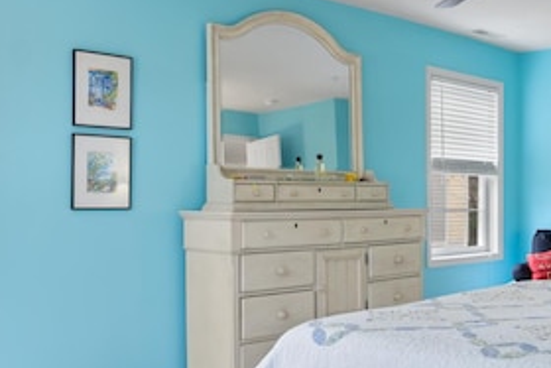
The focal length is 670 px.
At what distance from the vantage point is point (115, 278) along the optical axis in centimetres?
371

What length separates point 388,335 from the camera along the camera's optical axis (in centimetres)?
184

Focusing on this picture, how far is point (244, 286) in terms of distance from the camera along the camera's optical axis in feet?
11.5

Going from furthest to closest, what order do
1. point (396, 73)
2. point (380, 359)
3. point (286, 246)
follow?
point (396, 73) > point (286, 246) > point (380, 359)

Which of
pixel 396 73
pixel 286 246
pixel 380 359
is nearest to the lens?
pixel 380 359

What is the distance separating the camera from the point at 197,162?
13.2 feet

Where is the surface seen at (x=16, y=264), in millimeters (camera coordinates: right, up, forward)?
(-1184, -386, 3442)

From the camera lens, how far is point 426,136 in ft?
16.9

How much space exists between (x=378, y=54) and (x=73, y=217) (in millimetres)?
2427

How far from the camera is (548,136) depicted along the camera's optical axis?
18.5 feet

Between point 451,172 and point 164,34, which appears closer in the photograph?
point 164,34

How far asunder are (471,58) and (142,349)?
350 cm

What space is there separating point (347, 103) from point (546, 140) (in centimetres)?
218

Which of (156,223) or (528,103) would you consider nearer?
(156,223)

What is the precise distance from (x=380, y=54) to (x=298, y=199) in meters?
1.55

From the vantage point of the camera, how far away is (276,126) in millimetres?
4181

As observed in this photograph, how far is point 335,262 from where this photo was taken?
3878 millimetres

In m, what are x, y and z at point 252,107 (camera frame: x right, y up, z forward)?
(-0.11, 0.46, 4.11)

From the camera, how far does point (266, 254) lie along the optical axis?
359 cm

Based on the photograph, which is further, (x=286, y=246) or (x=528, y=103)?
(x=528, y=103)

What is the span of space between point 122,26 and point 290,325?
182cm

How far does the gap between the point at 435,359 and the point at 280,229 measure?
2062 mm

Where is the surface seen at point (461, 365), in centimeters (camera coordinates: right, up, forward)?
(46, -45, 158)
